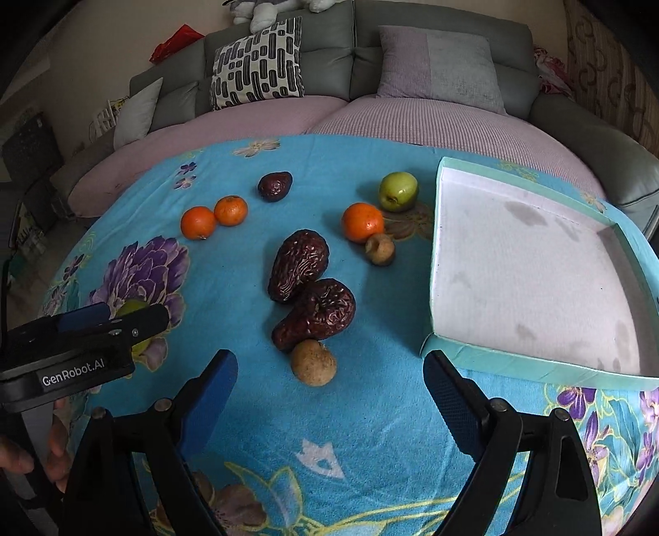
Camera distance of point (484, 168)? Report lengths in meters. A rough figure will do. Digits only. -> 0.23
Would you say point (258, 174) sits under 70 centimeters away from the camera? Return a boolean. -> true
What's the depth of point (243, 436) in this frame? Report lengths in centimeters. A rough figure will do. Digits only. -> 12
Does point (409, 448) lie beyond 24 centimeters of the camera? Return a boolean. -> false
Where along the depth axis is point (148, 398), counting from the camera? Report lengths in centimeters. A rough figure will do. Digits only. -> 13
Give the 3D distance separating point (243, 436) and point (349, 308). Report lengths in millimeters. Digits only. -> 99
